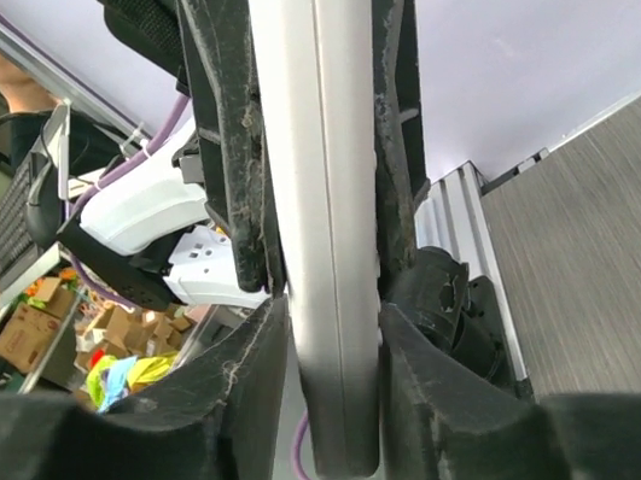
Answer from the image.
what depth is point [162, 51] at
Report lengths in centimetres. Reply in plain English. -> The distance from the camera to point [162, 51] is 25.8 cm.
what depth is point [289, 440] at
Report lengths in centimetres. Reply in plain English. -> The distance from the camera to point [289, 440] is 62.7 cm.
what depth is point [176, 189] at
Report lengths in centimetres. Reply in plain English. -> The distance from the camera to point [176, 189] is 36.7 cm.
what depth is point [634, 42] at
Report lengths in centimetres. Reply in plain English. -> The distance from the camera to point [634, 42] is 56.9 cm.
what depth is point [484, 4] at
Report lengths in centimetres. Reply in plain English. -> The distance from the camera to point [484, 4] is 56.1 cm.
